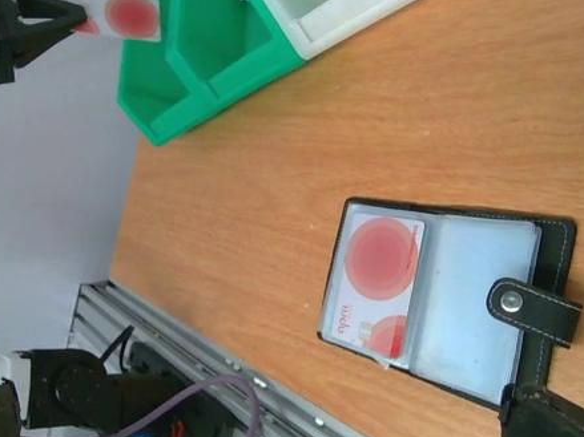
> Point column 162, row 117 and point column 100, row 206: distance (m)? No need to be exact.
0.26
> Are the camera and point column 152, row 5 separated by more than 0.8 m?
nope
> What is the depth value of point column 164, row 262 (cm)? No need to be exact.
58
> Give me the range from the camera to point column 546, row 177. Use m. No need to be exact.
0.28
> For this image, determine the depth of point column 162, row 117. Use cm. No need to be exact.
54
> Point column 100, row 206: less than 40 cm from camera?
nope
